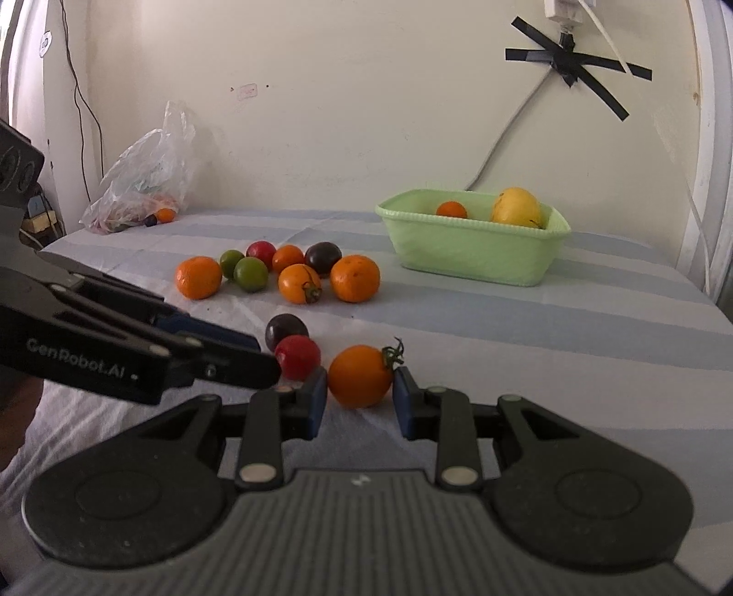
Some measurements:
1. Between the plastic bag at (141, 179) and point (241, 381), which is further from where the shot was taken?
The plastic bag at (141, 179)
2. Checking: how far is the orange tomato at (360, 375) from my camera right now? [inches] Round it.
5 in
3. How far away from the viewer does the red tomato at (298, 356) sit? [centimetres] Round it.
17 cm
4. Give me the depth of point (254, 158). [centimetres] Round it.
55 cm
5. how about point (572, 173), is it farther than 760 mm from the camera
No
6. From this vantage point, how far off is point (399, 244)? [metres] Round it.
0.29 m
